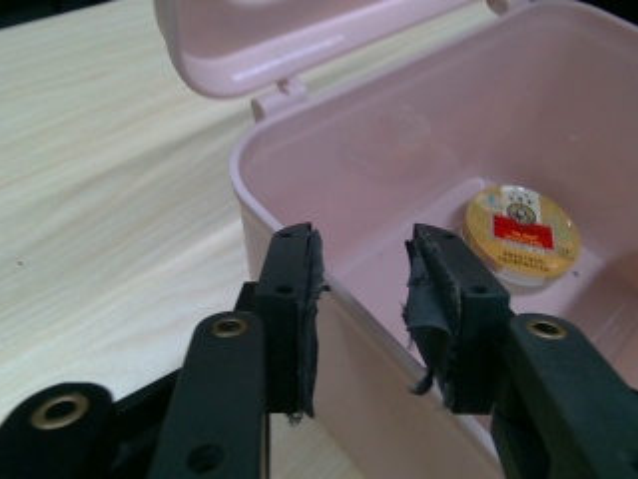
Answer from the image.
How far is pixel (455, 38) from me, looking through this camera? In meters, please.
Looks like 0.196 meters.
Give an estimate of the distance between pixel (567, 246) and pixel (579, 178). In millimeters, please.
47 millimeters
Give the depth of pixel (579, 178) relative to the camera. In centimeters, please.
26.6 centimeters.
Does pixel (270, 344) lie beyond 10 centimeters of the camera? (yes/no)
No
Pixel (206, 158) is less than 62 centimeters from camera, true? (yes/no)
Yes
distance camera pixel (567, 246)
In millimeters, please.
Maybe 253 millimeters.
